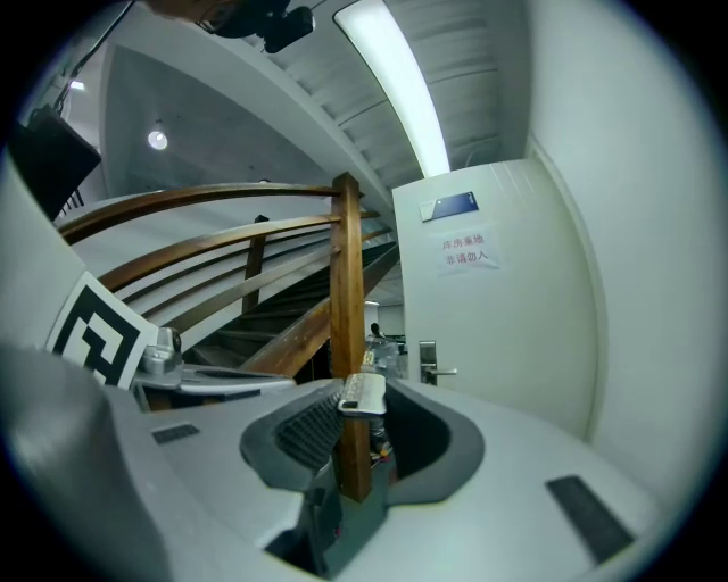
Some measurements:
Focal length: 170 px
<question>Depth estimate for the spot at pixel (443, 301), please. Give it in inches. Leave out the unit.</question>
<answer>27.9</answer>
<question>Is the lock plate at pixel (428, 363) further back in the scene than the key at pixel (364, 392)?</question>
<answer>Yes.</answer>
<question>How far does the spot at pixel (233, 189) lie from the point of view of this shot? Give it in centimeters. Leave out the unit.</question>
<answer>46.8</answer>
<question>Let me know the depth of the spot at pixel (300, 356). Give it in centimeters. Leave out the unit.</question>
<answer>76.5</answer>
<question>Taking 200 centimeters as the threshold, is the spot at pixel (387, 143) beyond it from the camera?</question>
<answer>No.</answer>
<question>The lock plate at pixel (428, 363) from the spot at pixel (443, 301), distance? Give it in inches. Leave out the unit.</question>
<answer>10.9</answer>
